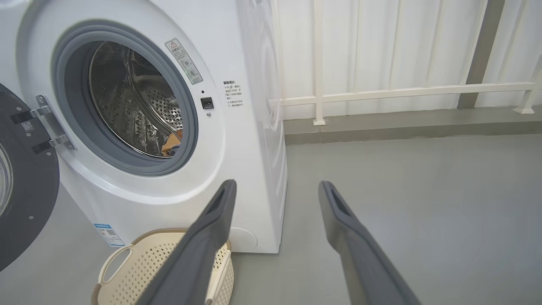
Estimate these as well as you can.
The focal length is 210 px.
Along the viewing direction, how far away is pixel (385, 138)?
~1.104 m
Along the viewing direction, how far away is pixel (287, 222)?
~0.677 m
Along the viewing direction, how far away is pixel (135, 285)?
~0.509 m
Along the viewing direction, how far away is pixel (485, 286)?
~0.425 m
